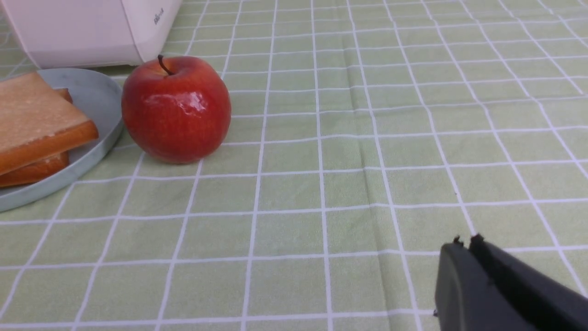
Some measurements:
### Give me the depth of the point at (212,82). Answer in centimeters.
30.6 cm.

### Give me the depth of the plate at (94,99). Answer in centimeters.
40.6 cm.

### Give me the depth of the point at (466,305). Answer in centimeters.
8.3 cm.

